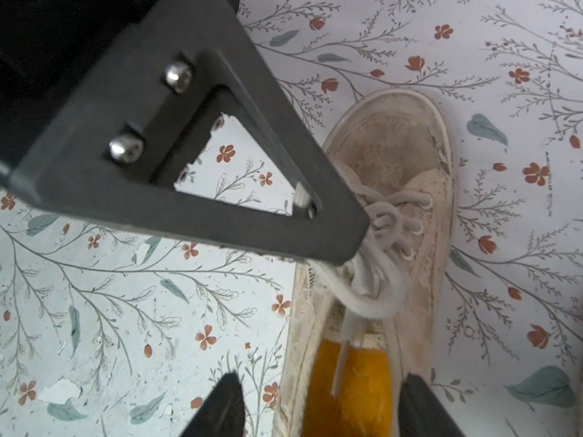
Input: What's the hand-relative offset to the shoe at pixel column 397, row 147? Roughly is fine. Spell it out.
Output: Right four centimetres, up two centimetres, forward fourteen centimetres.
